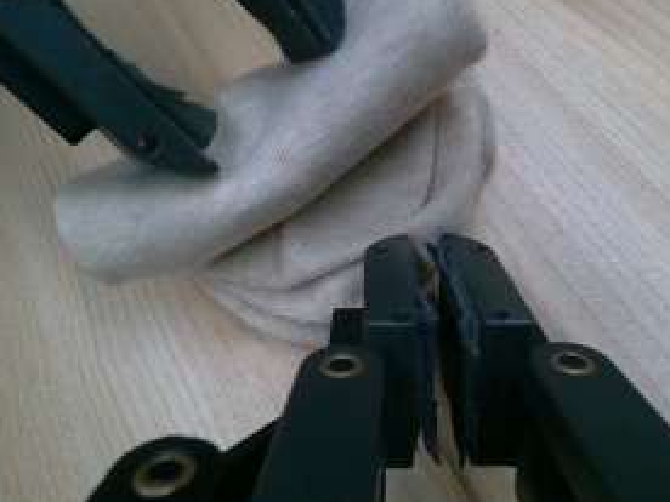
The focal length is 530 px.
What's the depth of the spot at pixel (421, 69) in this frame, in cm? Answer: Roughly 8.7 cm.
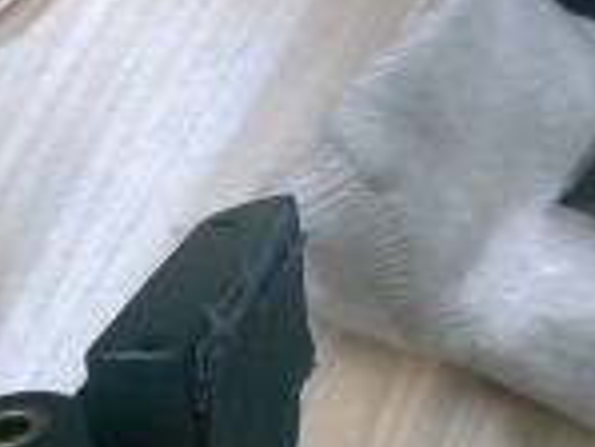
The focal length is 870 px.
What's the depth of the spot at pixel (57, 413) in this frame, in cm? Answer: Roughly 7.7 cm.
